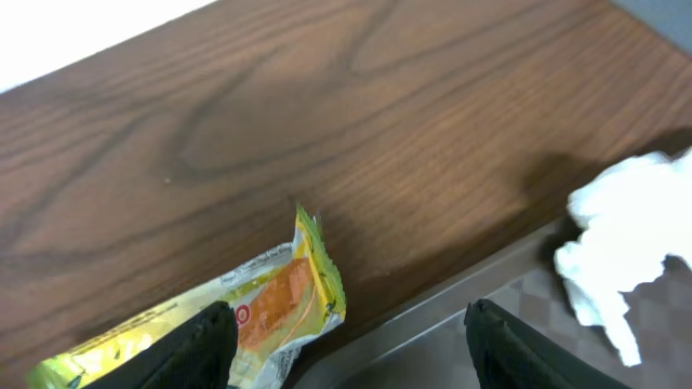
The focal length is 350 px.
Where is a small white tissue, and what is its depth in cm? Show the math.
Pixel: (630, 210)
Edges: (623, 161), (623, 362)
Span in the image = 362 − 161 = 201 px
True span ≈ 8.2 cm
Distance = focal length × true span / span in the image = 350 × 8.2 / 201 = 14.3 cm
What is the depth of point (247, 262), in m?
0.168
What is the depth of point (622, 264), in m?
0.134
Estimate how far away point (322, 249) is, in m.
0.145
